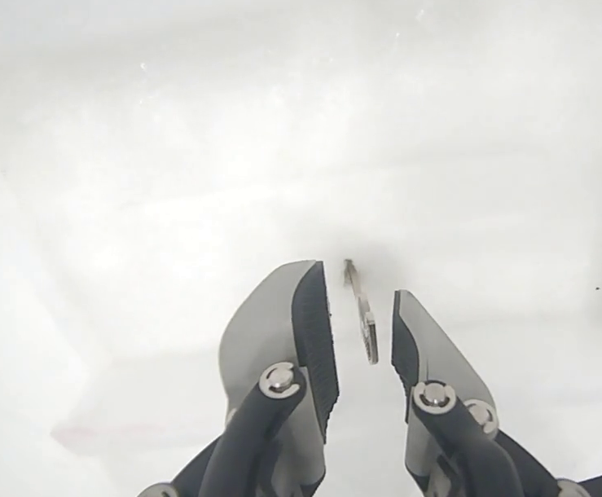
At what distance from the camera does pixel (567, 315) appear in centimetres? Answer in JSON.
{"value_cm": 15.8}
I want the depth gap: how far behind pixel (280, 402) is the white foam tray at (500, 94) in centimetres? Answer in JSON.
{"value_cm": 3.4}
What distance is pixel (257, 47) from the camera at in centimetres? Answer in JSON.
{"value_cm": 12.3}
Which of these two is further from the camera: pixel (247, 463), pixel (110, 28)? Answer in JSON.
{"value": "pixel (110, 28)"}
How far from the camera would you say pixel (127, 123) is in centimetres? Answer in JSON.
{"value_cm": 13.5}
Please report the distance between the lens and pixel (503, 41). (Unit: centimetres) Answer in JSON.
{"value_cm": 11.5}
